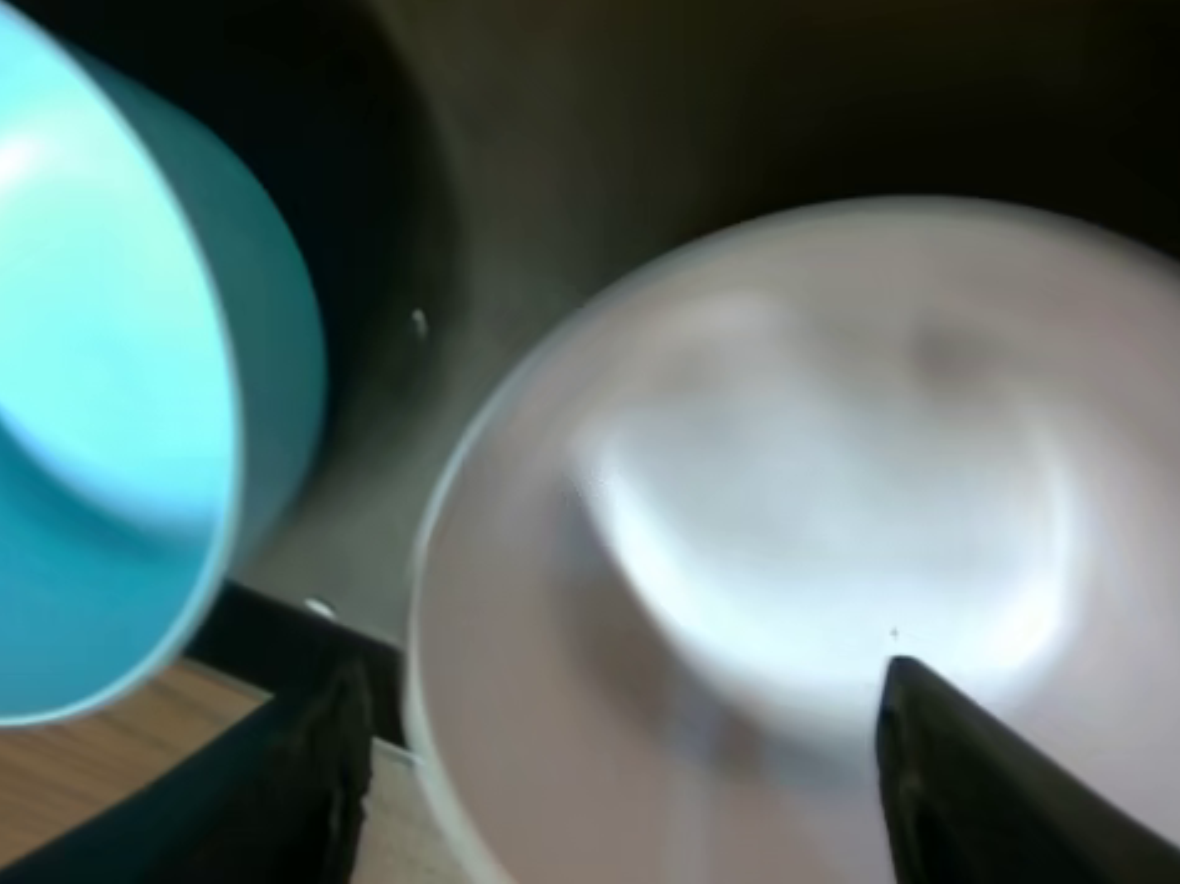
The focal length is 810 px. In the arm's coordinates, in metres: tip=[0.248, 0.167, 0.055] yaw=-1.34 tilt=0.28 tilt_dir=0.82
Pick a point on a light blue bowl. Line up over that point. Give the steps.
Light blue bowl: at (78, 338)
Where the gripper would land: (665, 553)
Gap right in the picture ≈ -0.124 m
Gap up in the picture ≈ 0.038 m
Picture right, in the arm's axes = (cos(yaw), sin(yaw)) = (cos(-1.34), sin(-1.34)) = (0.229, -0.973)
Picture up, in the arm's axes = (-sin(yaw), cos(yaw)) = (0.973, 0.229)
Move = gap right × picture right + gap up × picture up = -0.124 × (0.229, -0.973) + 0.038 × (0.973, 0.229) = (0.009, 0.129) m
Goal = tip + move = (0.248, 0.167) + (0.009, 0.129) = (0.257, 0.296) m
Distance to move = √(0.009² + 0.129²) = 0.129 m
Lined up before the move (within 0.02 m)? 0.129 ≥ 0.02, so no
